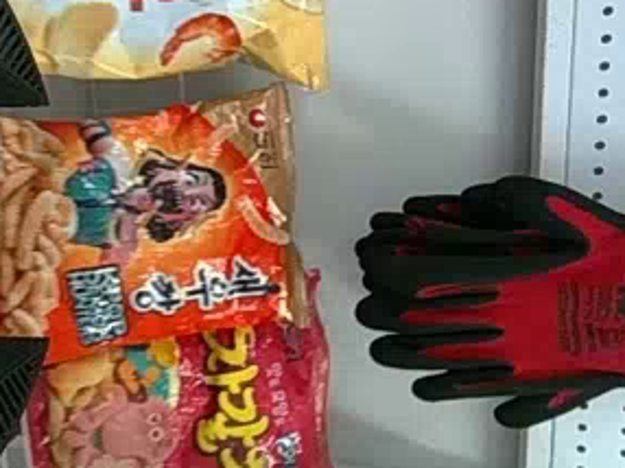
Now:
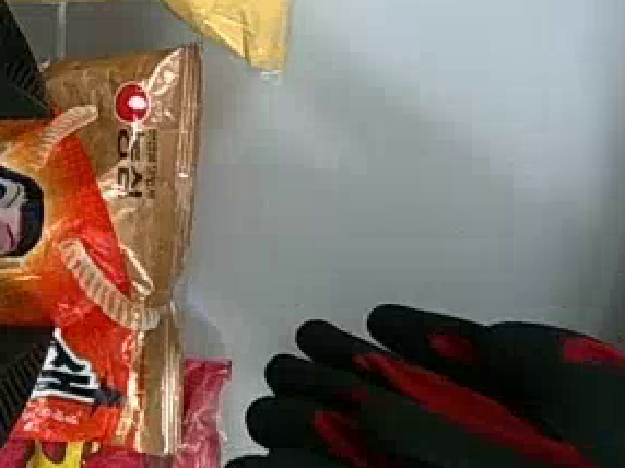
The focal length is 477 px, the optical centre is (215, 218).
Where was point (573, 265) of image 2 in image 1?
[494, 164]
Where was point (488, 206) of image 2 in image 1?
[446, 143]
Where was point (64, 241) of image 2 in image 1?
[238, 197]
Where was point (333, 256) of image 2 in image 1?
[368, 191]
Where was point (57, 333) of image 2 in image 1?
[238, 256]
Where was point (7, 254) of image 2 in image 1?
[211, 209]
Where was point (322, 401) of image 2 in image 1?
[395, 245]
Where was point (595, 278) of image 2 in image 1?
[505, 168]
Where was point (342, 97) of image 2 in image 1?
[356, 100]
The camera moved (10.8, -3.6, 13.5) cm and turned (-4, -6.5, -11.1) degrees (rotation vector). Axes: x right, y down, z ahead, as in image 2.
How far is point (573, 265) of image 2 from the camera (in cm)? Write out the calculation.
Same point in image 1: (494, 164)
Lens distortion: small
Corrected for the turn = (494, 164) rotated by (4, 6.5, 11.1) degrees = (583, 190)
Parallax in y = 190 − 265 = -75 px
Pixels from centre = 190 − 218 = -28 px
Depth = (focal length × move down − pixels from centre × move ahead) / parallax = (477 × (-3.6) − (-28) × 13.5) / (-75) = (-1717.2 − (-378)) / (-75) = -1339.2 / (-75) = 17.9 cm
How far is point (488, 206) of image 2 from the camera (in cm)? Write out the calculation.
Same point in image 1: (446, 143)
Lens distortion: small
Corrected for the turn = (446, 143) rotated by (4, 6.5, 11.1) degrees = (534, 158)
Parallax in y = 158 − 206 = -48 px
Pixels from centre = 158 − 218 = -60 px
Depth = (focal length × move down − pixels from centre × move ahead) / parallax = (477 × (-3.6) − (-60) × 13.5) / (-48) = (-1717.2 − (-810)) / (-48) = -907.2 / (-48) = 18.9 cm
